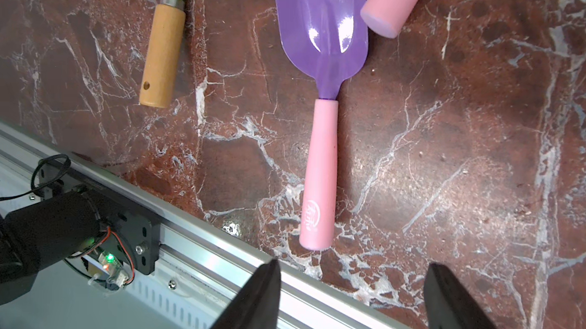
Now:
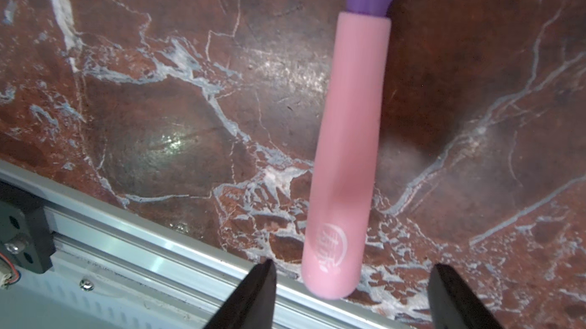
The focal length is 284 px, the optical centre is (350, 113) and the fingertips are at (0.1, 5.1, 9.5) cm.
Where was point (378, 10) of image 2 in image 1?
[332, 97]
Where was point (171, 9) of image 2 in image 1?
[247, 103]
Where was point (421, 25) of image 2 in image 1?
[354, 103]
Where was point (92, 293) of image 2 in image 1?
[173, 294]
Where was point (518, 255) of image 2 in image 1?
[433, 238]
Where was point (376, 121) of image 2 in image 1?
[333, 146]
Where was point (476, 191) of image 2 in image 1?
[398, 192]
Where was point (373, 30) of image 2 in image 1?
[330, 106]
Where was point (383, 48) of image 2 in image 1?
[335, 114]
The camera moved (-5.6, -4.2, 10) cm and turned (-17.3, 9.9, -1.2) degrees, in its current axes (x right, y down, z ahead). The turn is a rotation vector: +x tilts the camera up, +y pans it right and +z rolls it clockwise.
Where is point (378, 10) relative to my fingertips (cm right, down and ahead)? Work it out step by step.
In image 1: (332, 97)
Lens distortion: small
Without the rotation = (332, 97) rotated by (17.3, -9.9, 1.2) degrees = (280, 4)
Parallax in x = 280 − 378 = -98 px
Pixels from centre = 280 − 350 = -70 px
Depth = (focal length × move right − pixels from centre × move ahead) / parallax = (284 × (-5.6) − (-70) × 10) / (-98) = (-1590.4 − (-700)) / (-98) = -890.4 / (-98) = 9.1 cm
Right of the camera ≈ 0.9 cm
Down from the camera ≈ -3.1 cm
Offset = (right, down, depth) − fingertips = (0.9, -3.1, 9.1) − (0.1, 5.1, 9.5) = (0.8, -8.2, -0.4) cm
Would closing now pinch that exact spot? no
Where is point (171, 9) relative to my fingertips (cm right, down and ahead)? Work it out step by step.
In image 1: (247, 103)
Lens distortion: small
Without the rotation = (247, 103) rotated by (17.3, -9.9, 1.2) degrees = (179, 5)
Parallax in x = 179 − 171 = 8 px, too small to triangulate
Depth ≈ 11.3 cm
Right of the camera ≈ -7.1 cm
Down from the camera ≈ -3.9 cm
Offset = (right, down, depth) − fingertips = (-7.1, -3.9, 11.3) − (0.1, 5.1, 9.5) = (-7.2, -9.0, 1.8) cm
Would closing now pinch that exact spot? no
